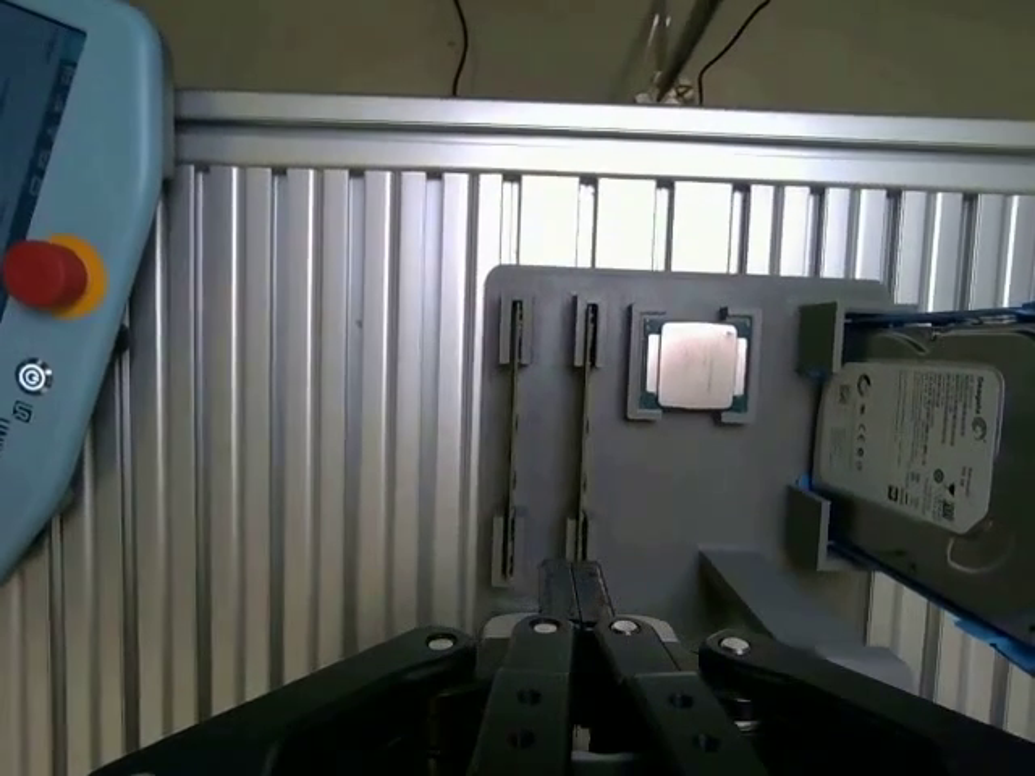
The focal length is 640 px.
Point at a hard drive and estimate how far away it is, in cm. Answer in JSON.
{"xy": [925, 427], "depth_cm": 24.0}
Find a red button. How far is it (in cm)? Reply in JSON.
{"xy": [44, 274], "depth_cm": 26.9}
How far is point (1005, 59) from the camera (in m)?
1.156
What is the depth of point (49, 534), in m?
0.339
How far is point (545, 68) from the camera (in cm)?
113.9
